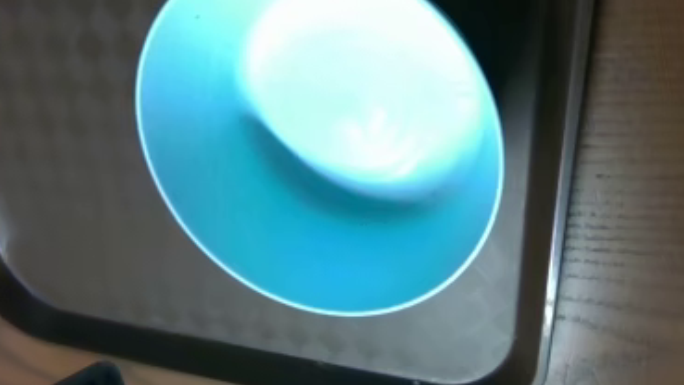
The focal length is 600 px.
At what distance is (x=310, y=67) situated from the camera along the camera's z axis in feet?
0.726

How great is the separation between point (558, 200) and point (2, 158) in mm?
258

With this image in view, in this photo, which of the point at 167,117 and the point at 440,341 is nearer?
the point at 167,117

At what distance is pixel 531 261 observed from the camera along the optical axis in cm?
22.5

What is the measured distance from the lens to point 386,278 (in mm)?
211

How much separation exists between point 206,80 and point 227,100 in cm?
1.3

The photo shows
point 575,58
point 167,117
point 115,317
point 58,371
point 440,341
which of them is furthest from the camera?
point 58,371

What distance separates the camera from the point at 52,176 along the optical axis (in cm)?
29.9

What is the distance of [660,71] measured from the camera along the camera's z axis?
18.1 cm

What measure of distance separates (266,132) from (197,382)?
16.5 cm

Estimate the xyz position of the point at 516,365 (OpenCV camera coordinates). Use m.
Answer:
(0.073, 0.073, 0.245)

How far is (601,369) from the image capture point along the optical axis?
0.238 metres

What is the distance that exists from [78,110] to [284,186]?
10.3cm

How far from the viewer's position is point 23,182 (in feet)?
1.009

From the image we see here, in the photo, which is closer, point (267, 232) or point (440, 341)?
point (267, 232)

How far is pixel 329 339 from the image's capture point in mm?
283

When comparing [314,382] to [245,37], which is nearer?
[245,37]

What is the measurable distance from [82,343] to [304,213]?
177 mm

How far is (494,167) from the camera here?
6.69 inches

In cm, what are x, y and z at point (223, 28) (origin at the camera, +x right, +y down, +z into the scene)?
(-3.9, -5.5, 20.8)

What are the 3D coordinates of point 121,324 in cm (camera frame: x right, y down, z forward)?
(-11.5, 7.0, 33.1)

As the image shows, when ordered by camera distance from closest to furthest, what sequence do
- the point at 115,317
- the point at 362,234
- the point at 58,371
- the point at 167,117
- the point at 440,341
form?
the point at 167,117 → the point at 362,234 → the point at 440,341 → the point at 115,317 → the point at 58,371

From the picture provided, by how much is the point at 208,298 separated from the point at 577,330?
0.563ft
